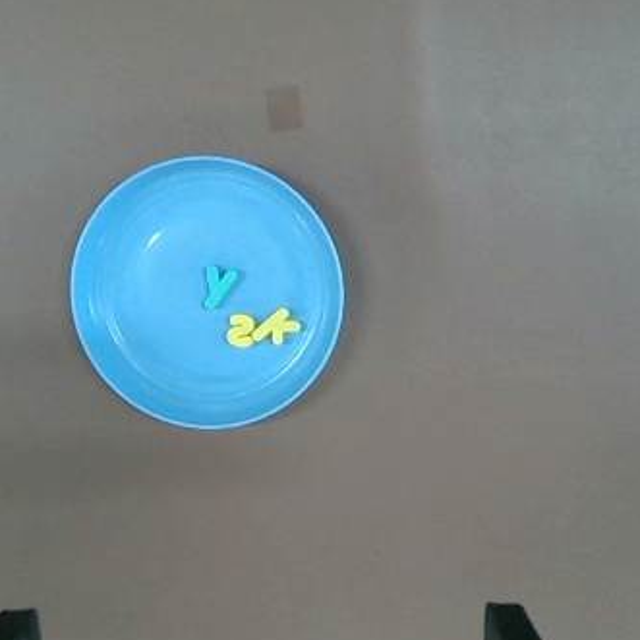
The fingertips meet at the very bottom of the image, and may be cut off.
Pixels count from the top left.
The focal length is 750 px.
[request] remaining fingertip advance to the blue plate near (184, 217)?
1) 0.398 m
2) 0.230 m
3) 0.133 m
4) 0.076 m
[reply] 1)
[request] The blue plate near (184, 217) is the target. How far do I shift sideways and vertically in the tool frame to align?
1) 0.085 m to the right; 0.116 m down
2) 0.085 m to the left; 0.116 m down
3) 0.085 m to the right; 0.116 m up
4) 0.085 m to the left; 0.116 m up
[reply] 4)
